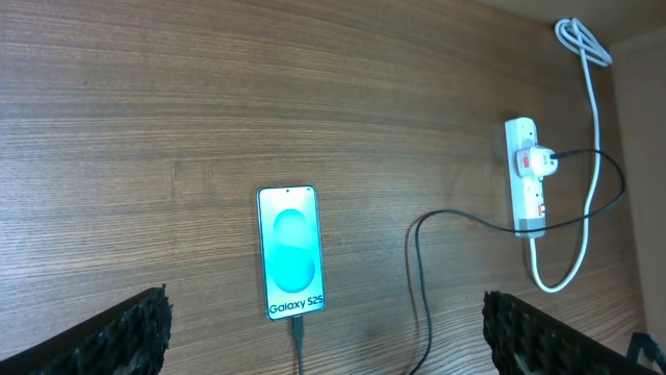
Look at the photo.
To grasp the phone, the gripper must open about 6.8 cm.
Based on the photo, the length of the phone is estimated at 14.4 cm.
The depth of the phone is 38.3 cm.
